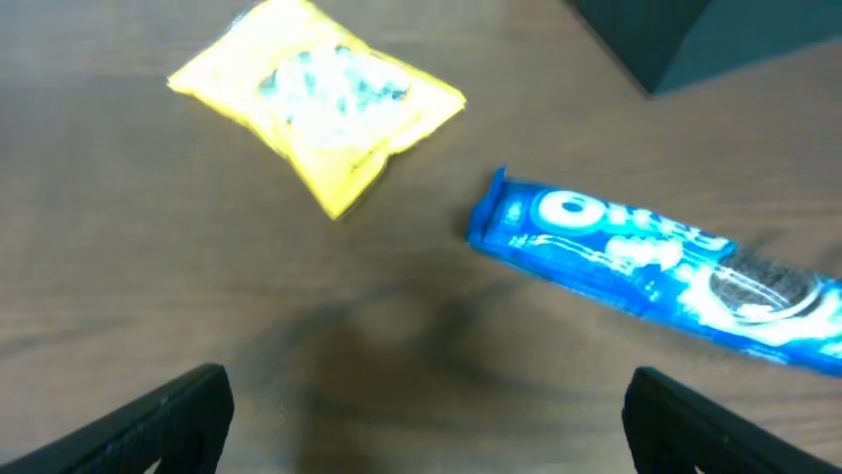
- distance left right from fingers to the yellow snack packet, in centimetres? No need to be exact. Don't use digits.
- five centimetres to the left
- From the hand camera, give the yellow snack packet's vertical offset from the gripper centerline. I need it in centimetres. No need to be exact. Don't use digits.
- three centimetres up
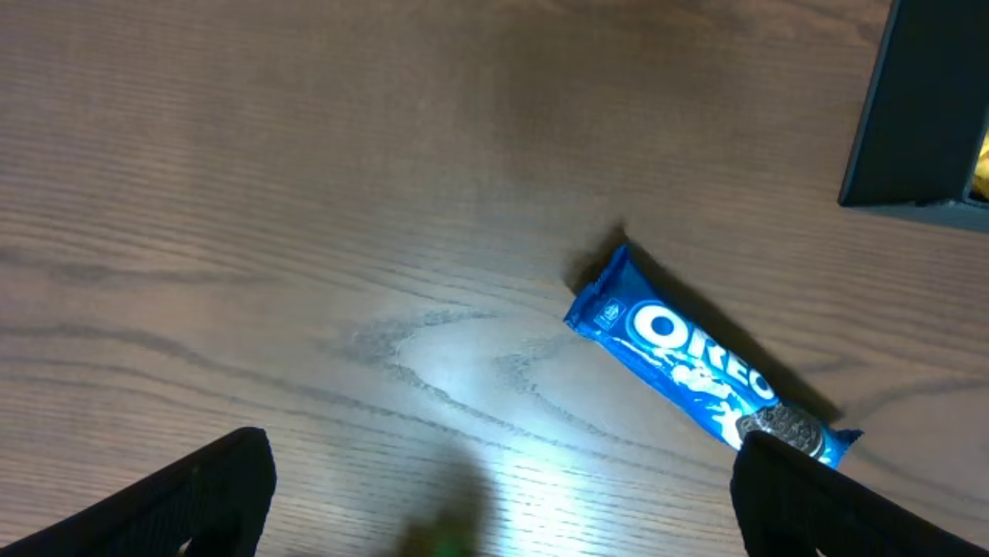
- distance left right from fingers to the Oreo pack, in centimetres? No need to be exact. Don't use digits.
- seven centimetres to the right
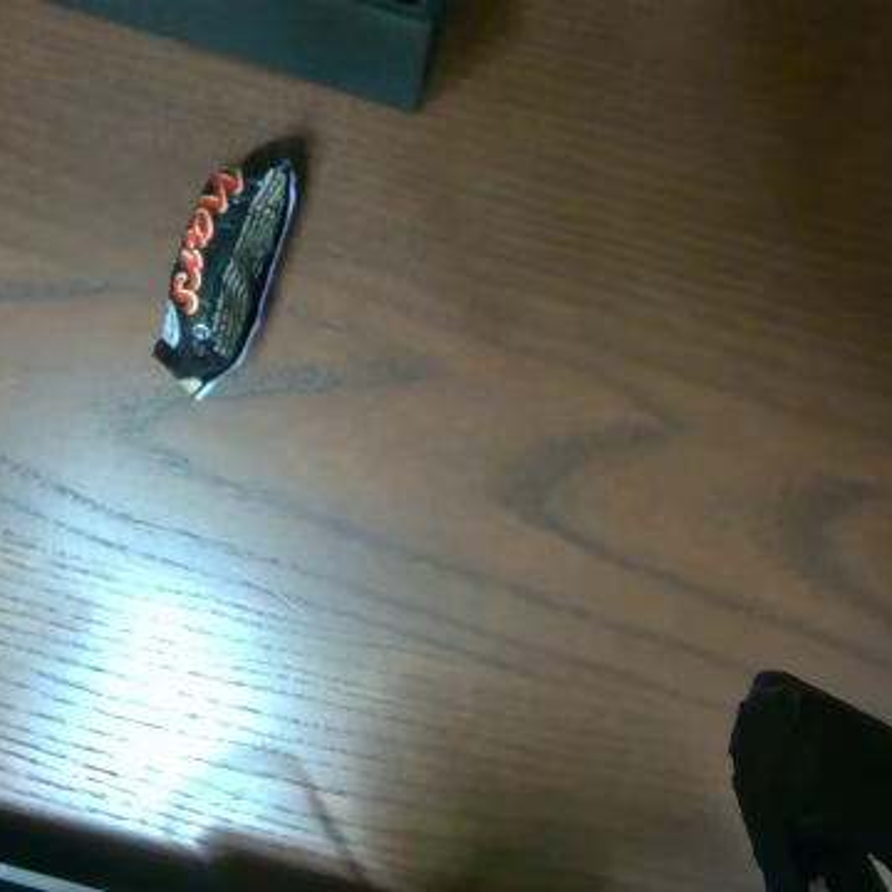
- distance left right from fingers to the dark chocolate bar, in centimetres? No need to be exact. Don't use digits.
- four centimetres to the left
